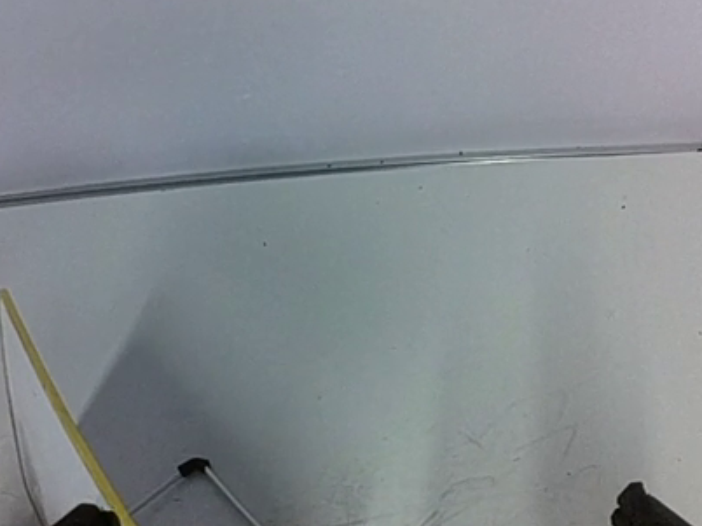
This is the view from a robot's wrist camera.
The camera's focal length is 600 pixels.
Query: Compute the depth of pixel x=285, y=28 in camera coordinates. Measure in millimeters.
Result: Approximately 568 mm.
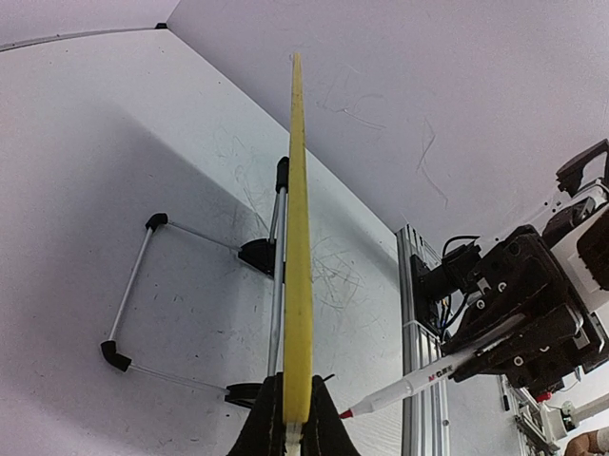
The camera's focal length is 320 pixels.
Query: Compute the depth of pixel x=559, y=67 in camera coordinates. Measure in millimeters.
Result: Approximately 475 mm.
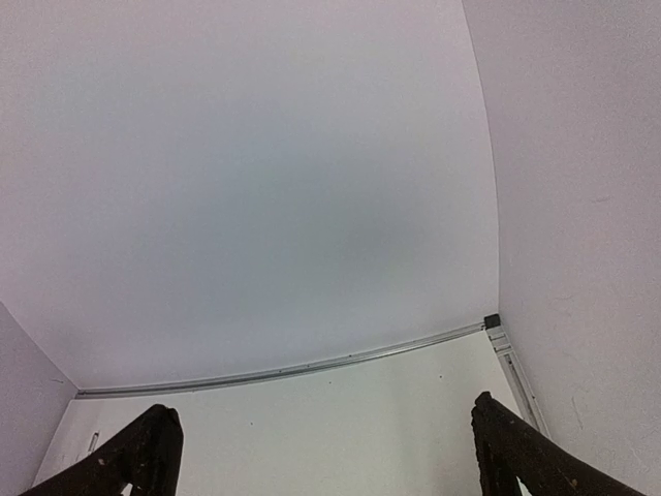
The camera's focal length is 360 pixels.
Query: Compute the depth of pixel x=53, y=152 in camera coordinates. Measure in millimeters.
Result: Approximately 452 mm.
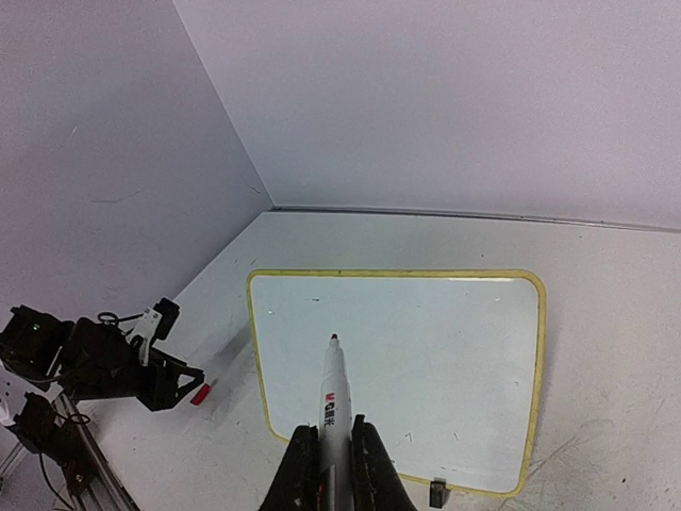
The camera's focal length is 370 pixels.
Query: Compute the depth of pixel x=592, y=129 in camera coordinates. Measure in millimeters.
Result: Approximately 434 mm.
